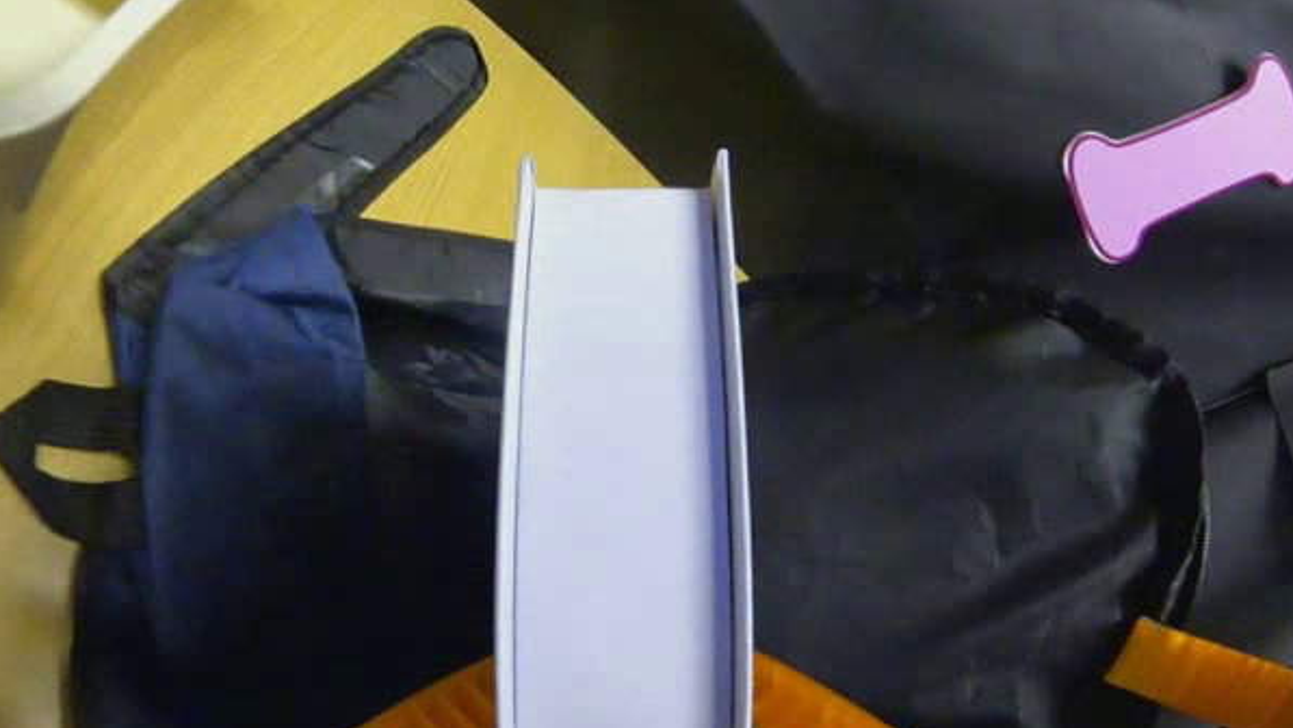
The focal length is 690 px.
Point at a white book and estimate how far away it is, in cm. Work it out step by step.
Position in the image: (627, 638)
Edges: (499, 582), (748, 582)
Size in the image = 748 - 499 = 249 px
Real size ≈ 4.0 cm
Depth = focal length * real size / size in the image = 690 * 4.0 / 249 = 11.1 cm
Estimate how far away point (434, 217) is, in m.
0.38
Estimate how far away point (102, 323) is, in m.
0.20
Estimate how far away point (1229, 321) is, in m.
0.59
